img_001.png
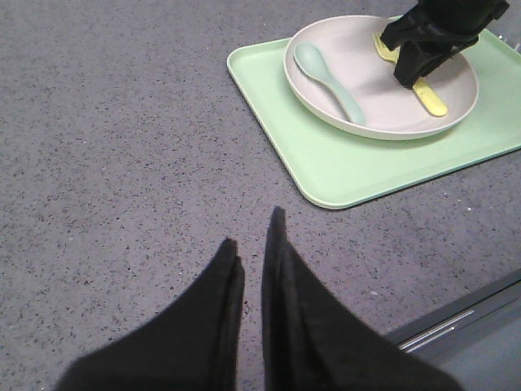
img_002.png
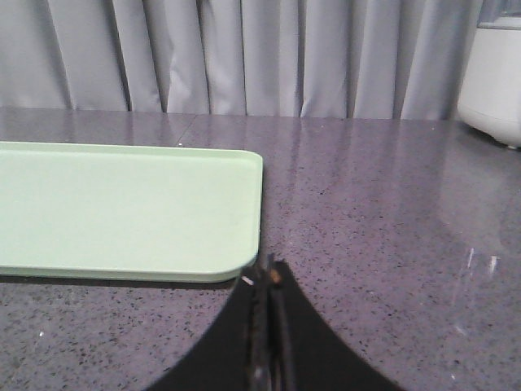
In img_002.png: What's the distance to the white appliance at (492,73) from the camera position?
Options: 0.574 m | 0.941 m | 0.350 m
0.574 m
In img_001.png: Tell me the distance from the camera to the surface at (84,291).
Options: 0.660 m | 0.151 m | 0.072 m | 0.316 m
0.316 m
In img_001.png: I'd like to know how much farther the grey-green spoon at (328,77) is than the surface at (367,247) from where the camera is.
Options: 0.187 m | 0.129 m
0.129 m
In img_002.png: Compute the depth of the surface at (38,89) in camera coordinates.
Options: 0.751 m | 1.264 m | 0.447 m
0.751 m
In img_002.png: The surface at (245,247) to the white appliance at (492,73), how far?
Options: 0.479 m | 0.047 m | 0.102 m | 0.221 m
0.479 m
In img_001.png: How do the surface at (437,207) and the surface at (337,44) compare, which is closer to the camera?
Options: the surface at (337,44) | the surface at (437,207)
the surface at (437,207)
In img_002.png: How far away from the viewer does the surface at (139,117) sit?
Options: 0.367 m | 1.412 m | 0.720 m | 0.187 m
0.720 m
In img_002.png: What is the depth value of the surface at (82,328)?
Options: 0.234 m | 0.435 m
0.234 m
